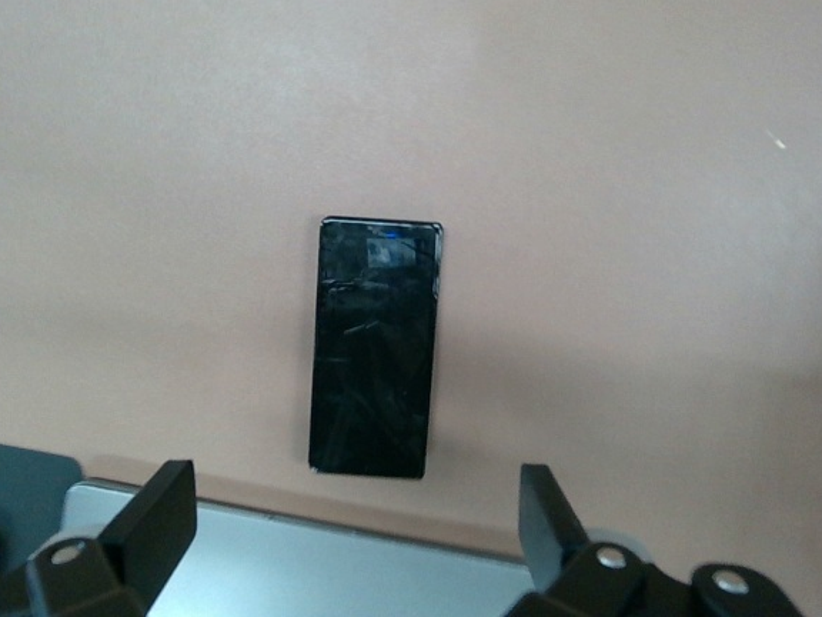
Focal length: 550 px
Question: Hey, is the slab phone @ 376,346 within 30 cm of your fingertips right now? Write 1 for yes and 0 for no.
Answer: 1

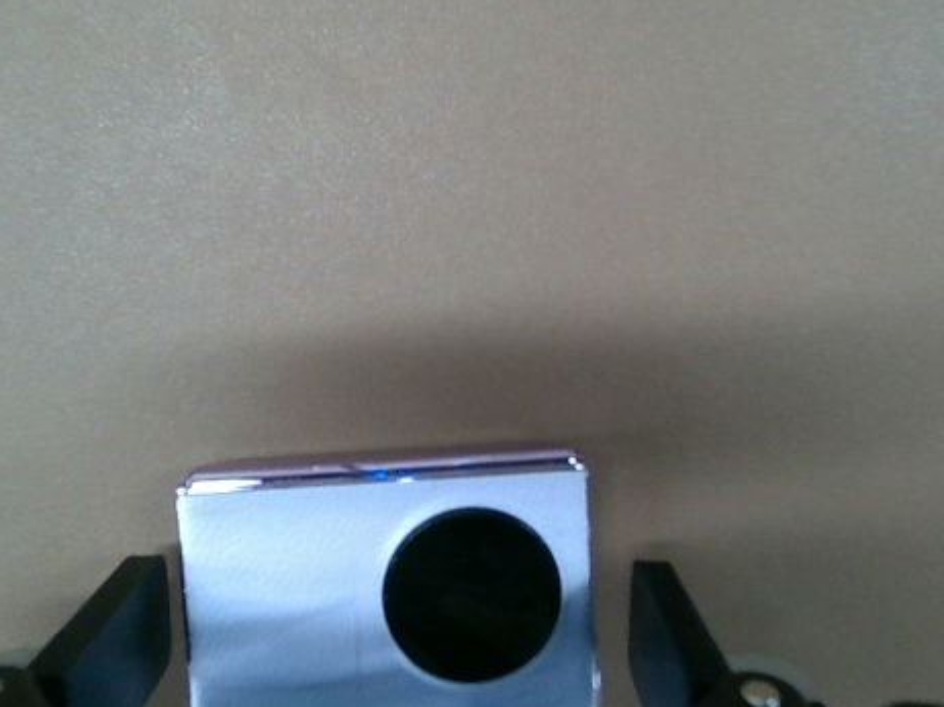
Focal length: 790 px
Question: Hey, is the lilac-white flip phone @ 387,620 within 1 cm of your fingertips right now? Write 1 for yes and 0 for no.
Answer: 0

